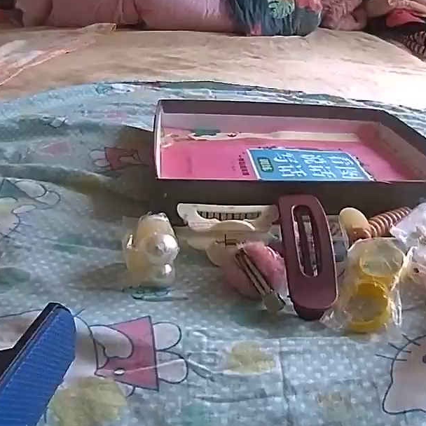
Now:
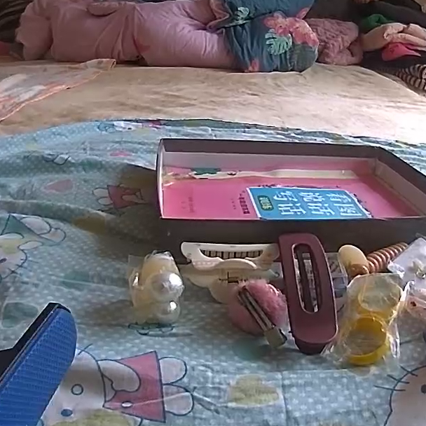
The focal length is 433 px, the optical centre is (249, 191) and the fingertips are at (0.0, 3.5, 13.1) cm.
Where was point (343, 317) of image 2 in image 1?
[344, 283]
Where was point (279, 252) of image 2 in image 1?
[279, 214]
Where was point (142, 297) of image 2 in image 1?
[136, 260]
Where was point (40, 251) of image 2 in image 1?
[34, 214]
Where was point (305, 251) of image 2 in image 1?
[305, 213]
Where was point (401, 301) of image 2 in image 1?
[403, 267]
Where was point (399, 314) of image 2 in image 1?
[401, 281]
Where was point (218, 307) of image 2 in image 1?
[216, 270]
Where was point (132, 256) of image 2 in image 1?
[126, 217]
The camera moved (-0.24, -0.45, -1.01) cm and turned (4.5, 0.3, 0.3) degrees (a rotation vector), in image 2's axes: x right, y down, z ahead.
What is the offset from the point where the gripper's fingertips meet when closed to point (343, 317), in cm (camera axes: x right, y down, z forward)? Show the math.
Same point in image 1: (344, 283)
Lens distortion: small
Corrected for the turn = (344, 283) rotated by (-4.5, -0.3, -0.3) degrees = (344, 319)
Parallax in y = 319 − 317 = 2 px, too small to triangulate
Depth by eye ≈ 28.9 cm
Right of the camera ≈ 6.6 cm
Down from the camera ≈ 8.9 cm
From the fingertips = (right, down, depth) − fingertips = (6.6, 8.9, 28.9) − (0.0, 3.5, 13.1) = (6.6, 5.4, 15.8) cm
Between the fingers? no
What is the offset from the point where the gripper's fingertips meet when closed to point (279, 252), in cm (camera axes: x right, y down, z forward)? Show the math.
Same point in image 1: (279, 214)
Lens distortion: small
Corrected for the turn = (279, 214) rotated by (-4.5, -0.3, -0.3) degrees = (277, 248)
Parallax in y = 248 − 252 = -4 px, too small to triangulate
Depth by eye ≈ 31.7 cm
Right of the camera = (x − centre x) × depth ÷ focal length = (279 − 249) × 31.7 ÷ 433 = 2.2 cm
Down from the camera = (y − centre y) × depth ÷ focal length = (252 − 191) × 31.7 ÷ 433 = 4.5 cm
From the fingertips = (right, down, depth) − fingertips = (2.2, 4.5, 31.7) − (0.0, 3.5, 13.1) = (2.2, 1.0, 18.6) cm
Between the fingers? no
